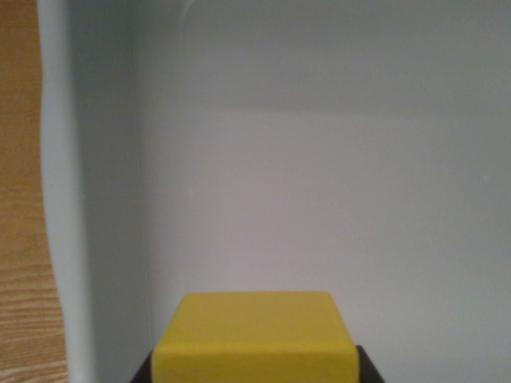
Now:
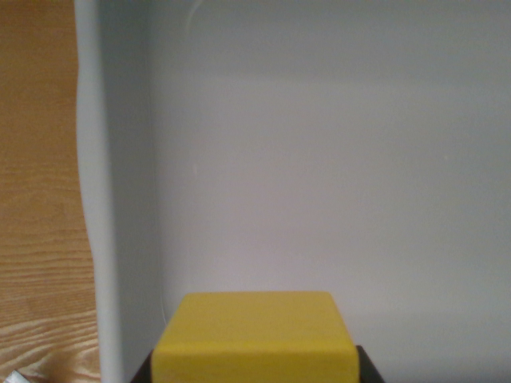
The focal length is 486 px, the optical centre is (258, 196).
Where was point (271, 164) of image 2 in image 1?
[281, 188]
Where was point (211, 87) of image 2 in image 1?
[210, 97]
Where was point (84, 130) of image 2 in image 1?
[50, 156]
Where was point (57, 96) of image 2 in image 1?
[28, 109]
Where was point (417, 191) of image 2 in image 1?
[454, 219]
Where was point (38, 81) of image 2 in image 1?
[6, 91]
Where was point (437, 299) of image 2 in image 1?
[476, 344]
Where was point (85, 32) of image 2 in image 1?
[50, 33]
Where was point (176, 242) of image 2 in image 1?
[169, 280]
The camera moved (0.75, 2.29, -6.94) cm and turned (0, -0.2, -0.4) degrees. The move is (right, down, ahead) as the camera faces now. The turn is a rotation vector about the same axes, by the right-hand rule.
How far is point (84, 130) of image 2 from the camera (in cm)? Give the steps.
Match in image 1: (50, 156)
Lens distortion: small
Corrected for the turn = (50, 156) rotated by (0, 0.2, 0.4) degrees = (52, 155)
Shift in x = 52 − 84 = -32 px
Pixels from centre = 52 − 258 = -206 px
Depth = (focal length × move right − pixels from centre × move ahead) ÷ shift = (486 × 0.75 − (-206) × (-6.94)) ÷ (-32) = (364.5 − 1429.64) ÷ (-32) = -1065.14 ÷ (-32) = 33.3 cm
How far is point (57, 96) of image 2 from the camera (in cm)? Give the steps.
Match in image 1: (28, 109)
Lens distortion: small
Corrected for the turn = (28, 109) rotated by (0, 0.2, 0.4) degrees = (31, 108)
Shift in x = 31 − 57 = -26 px
Pixels from centre = 31 − 258 = -227 px
Depth = (focal length × move right − pixels from centre × move ahead) ÷ shift = (486 × 0.75 − (-227) × (-6.94)) ÷ (-26) = (364.5 − 1575.38) ÷ (-26) = -1210.88 ÷ (-26) = 46.6 cm
